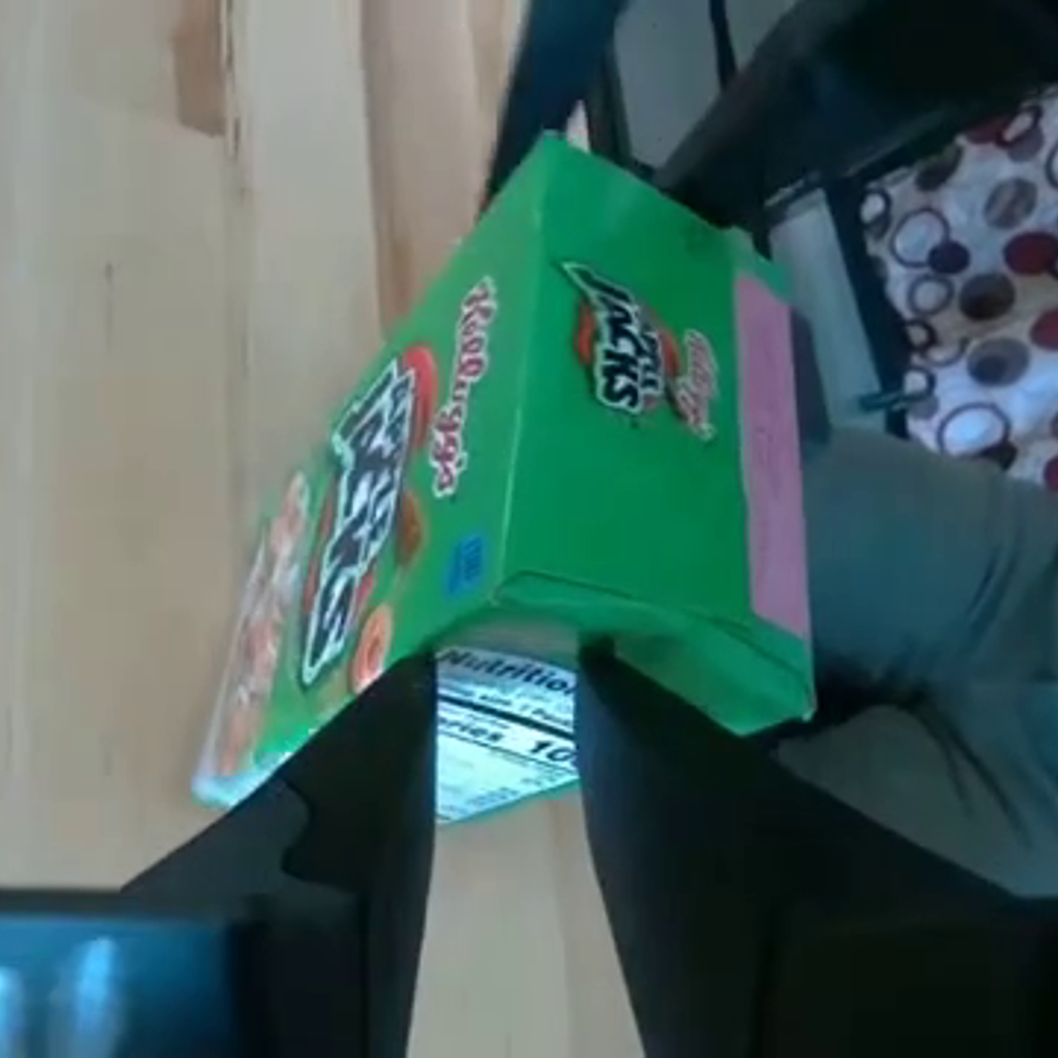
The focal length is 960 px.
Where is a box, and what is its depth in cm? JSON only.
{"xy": [539, 504], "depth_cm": 10.2}
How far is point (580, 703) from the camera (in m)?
0.101
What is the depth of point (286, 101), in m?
0.255
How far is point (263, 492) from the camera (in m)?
0.224
